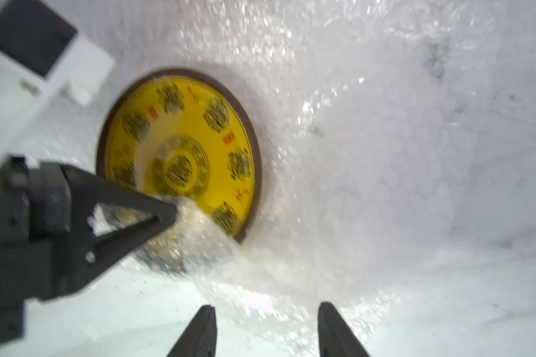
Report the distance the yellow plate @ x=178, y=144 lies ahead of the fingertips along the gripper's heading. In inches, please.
5.3 inches in the pointing direction.
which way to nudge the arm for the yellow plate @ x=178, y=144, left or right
Pretty sure it's left.
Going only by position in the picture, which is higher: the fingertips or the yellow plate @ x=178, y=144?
The yellow plate @ x=178, y=144 is higher in the picture.
